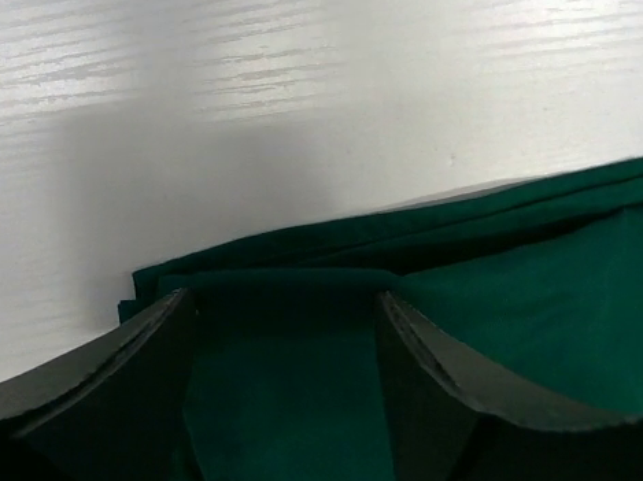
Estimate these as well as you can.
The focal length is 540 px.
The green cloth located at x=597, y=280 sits 10.7 cm from the gripper's fingertips.
